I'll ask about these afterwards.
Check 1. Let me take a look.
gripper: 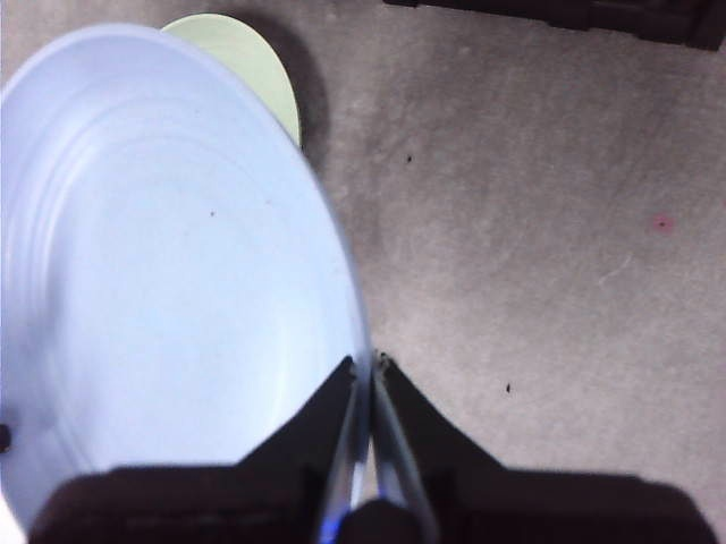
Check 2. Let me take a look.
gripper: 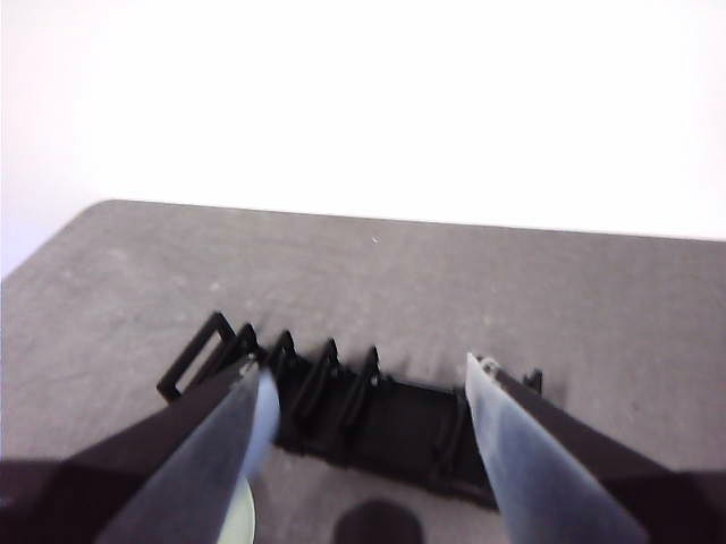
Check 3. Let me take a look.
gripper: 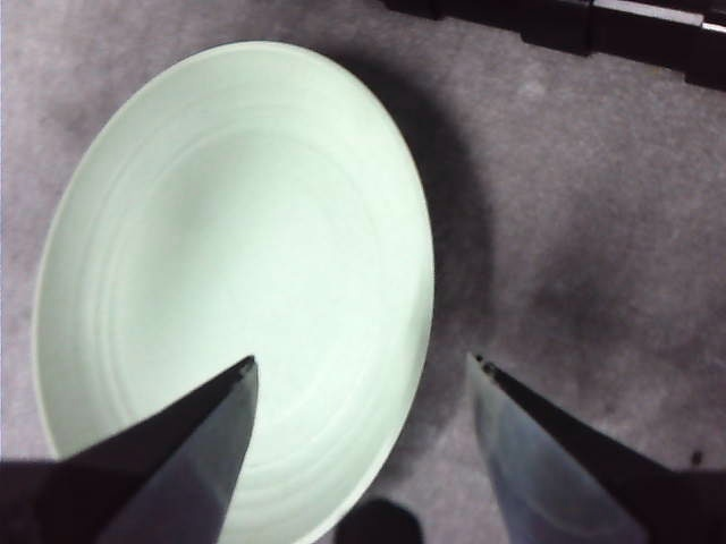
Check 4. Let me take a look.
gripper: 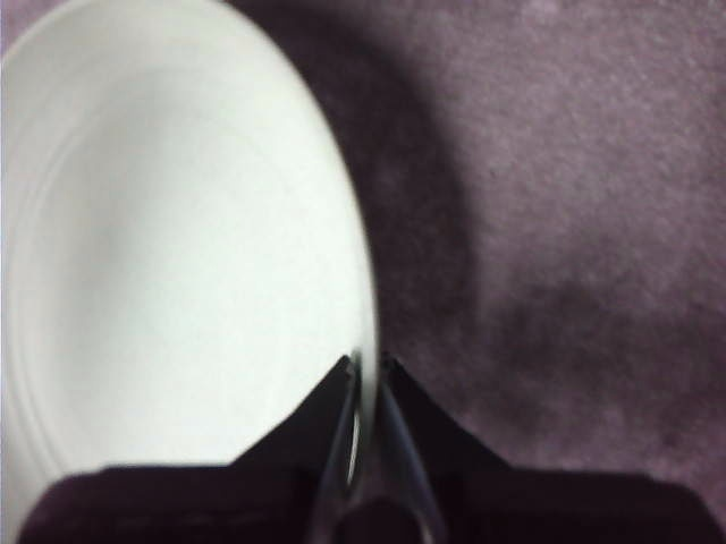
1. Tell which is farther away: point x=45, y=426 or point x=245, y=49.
The more distant is point x=45, y=426.
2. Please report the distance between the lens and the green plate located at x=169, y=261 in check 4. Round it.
I'd say 7 in.
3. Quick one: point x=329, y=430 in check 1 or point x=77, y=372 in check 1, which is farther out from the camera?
The farther one is point x=77, y=372 in check 1.
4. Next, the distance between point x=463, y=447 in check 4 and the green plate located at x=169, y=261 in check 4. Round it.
Just about 5 in.
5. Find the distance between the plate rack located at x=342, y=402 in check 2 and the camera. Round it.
Maybe 23 in.
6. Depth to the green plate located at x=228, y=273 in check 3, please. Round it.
Roughly 9 in.
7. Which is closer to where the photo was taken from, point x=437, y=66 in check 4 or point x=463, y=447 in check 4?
The nearer one is point x=463, y=447 in check 4.
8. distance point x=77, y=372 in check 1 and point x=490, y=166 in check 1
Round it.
Estimated: 10 in.
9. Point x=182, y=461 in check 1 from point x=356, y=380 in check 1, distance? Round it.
That's roughly 4 in.
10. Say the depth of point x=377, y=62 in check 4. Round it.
Around 6 in.
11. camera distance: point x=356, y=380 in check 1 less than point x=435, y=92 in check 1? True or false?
true
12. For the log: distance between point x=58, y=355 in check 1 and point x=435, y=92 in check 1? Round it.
Roughly 10 in in a straight line.
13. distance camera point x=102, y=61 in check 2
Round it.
Roughly 32 in.
